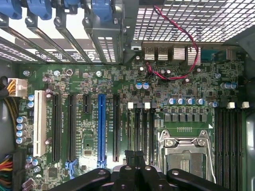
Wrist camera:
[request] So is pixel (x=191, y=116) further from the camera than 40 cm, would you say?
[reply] no
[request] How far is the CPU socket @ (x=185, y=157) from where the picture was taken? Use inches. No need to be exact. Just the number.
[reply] 9
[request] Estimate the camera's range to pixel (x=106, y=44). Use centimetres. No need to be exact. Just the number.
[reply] 14
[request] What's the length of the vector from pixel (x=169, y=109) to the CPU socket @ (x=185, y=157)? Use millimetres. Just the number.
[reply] 71
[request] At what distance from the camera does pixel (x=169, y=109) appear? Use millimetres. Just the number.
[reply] 223
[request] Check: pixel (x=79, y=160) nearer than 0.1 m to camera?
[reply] no
